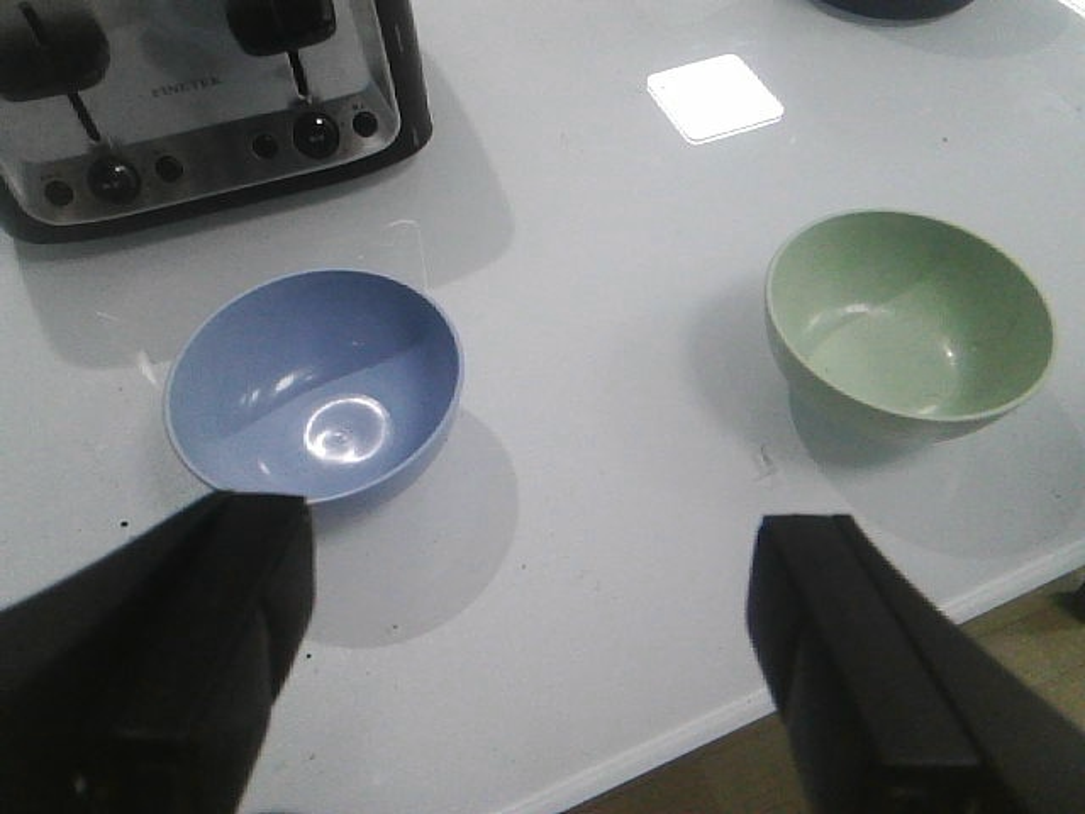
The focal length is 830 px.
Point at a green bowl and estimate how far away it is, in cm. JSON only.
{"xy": [909, 331], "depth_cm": 45.7}
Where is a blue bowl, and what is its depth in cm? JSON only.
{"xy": [314, 390], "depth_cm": 43.3}
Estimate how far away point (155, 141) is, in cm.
47.4
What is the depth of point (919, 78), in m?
0.604
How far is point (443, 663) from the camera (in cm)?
35.9
